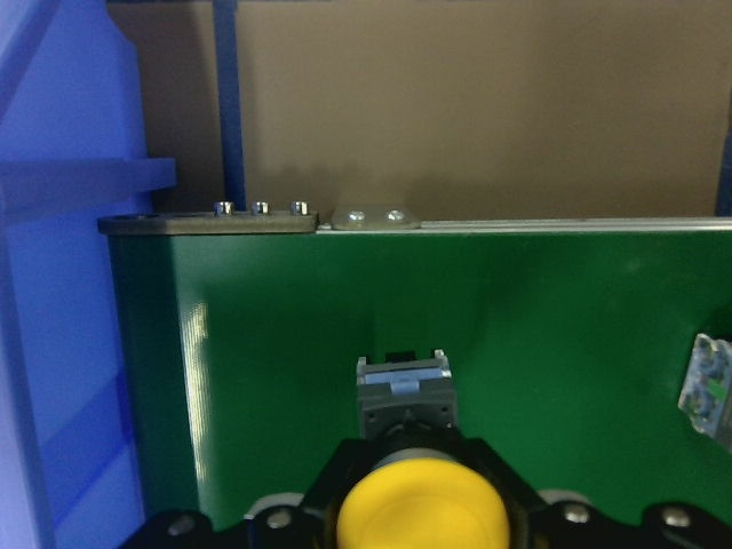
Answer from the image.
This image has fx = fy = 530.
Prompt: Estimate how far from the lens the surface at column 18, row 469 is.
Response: 5.5 in

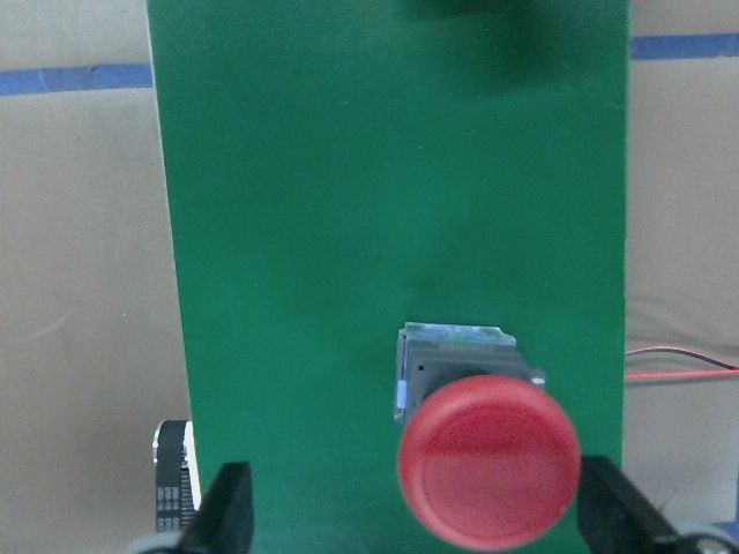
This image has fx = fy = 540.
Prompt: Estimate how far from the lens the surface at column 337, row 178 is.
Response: 6.9 in

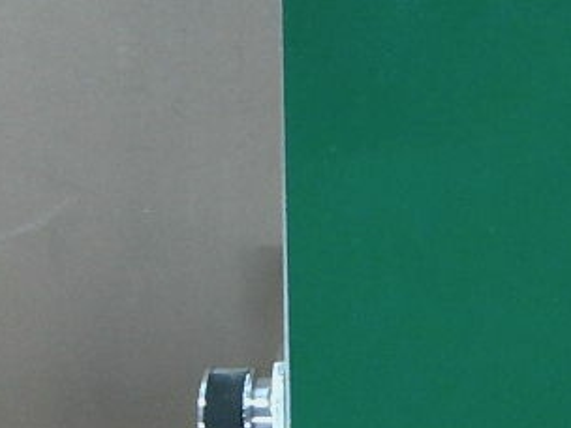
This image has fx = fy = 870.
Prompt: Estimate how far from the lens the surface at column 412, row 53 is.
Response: 7.8 in

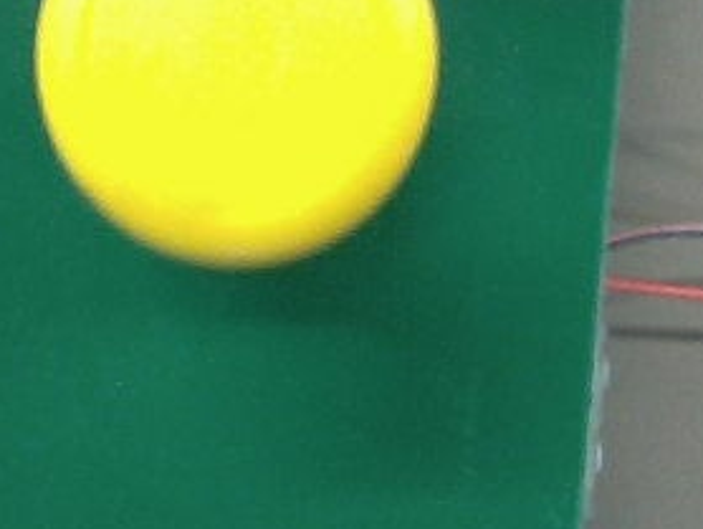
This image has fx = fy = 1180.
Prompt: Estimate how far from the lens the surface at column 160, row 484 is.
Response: 7.5 in

